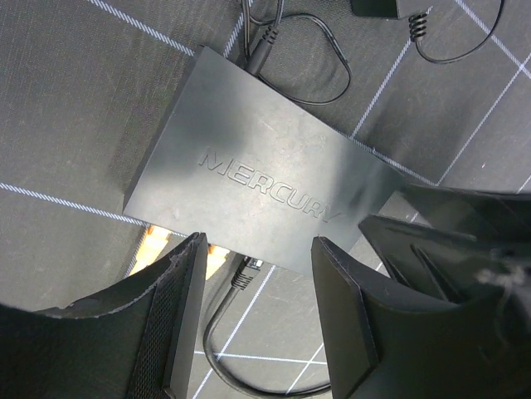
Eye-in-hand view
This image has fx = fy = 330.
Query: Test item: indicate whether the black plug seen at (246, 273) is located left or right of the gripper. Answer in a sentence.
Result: Relative to the gripper, the black plug seen at (246, 273) is on the left.
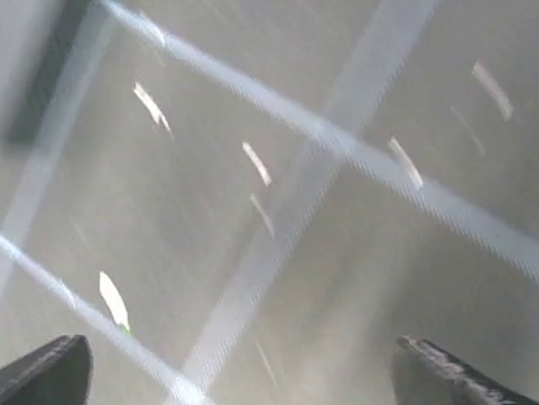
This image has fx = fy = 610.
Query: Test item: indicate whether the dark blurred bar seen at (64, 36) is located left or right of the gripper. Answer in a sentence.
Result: Relative to the gripper, the dark blurred bar seen at (64, 36) is on the left.
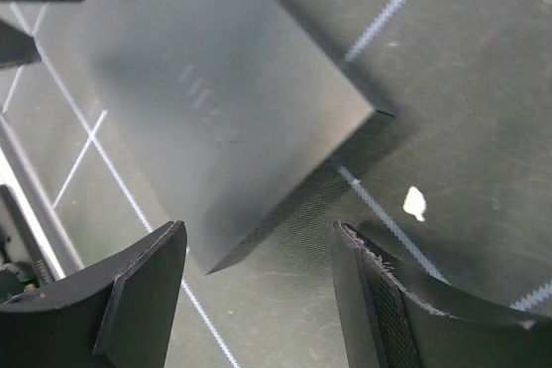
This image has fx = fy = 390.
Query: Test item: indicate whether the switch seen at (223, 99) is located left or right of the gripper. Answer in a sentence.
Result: Relative to the gripper, the switch seen at (223, 99) is on the left.
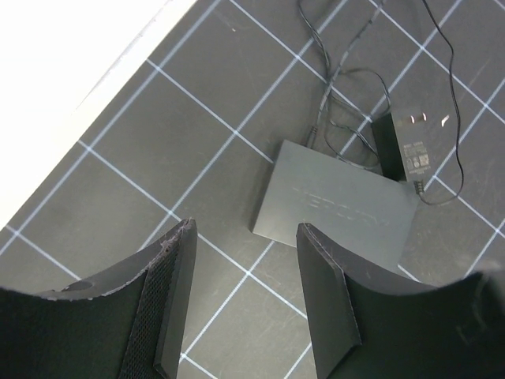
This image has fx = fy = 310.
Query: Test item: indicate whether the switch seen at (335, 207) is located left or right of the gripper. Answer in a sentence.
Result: Relative to the gripper, the switch seen at (335, 207) is on the right.
